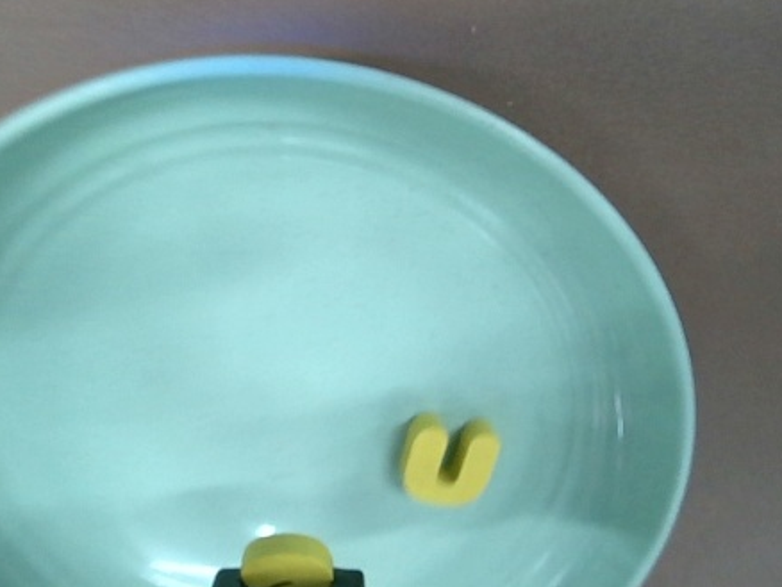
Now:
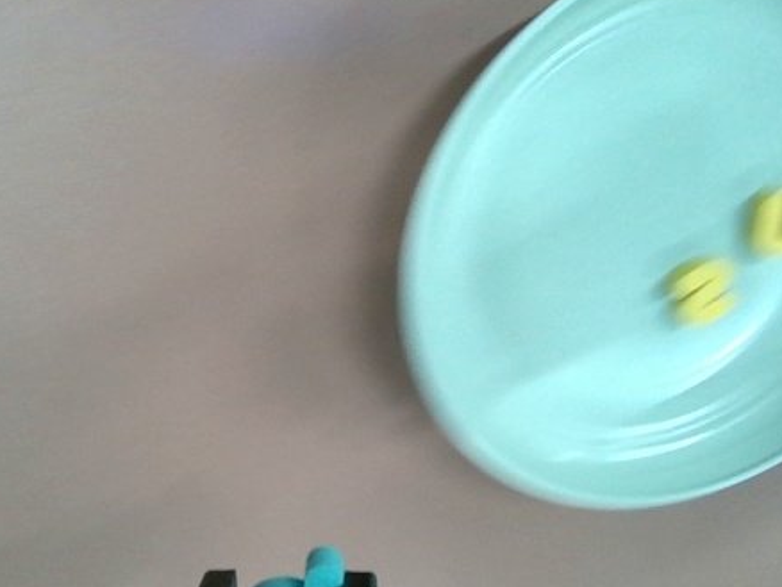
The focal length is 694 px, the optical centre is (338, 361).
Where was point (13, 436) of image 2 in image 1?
out of view
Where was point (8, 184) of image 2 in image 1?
out of view
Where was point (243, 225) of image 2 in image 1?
out of view
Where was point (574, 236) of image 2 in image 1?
[155, 408]
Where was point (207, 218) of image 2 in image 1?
out of view
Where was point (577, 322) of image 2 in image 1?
[158, 510]
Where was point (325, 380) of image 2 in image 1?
out of view
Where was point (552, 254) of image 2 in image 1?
[124, 422]
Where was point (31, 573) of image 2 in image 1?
out of view
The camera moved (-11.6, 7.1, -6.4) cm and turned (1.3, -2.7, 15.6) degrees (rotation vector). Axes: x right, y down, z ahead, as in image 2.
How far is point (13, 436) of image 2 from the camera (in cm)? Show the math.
In image 1: out of view, so can't triangulate
Depth by eye ≈ 25.9 cm
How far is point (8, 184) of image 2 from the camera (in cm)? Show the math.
In image 1: out of view, so can't triangulate
Depth by eye ≈ 22.1 cm
